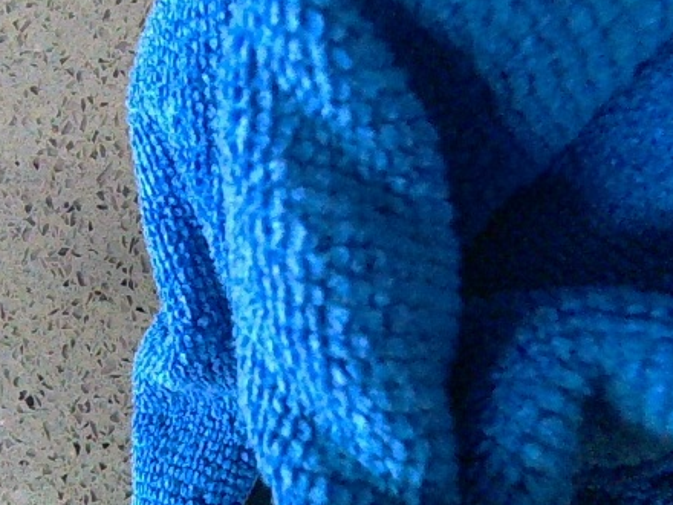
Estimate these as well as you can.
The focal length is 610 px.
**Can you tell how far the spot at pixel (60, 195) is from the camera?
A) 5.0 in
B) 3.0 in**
A

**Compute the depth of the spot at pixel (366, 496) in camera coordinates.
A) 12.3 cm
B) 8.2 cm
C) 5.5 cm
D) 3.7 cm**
C

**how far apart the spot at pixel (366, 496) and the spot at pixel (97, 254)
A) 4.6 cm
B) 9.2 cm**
B

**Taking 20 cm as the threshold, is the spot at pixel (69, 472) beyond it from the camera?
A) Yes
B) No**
B

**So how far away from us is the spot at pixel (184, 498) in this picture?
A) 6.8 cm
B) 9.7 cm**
B

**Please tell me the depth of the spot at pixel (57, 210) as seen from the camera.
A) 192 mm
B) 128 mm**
B

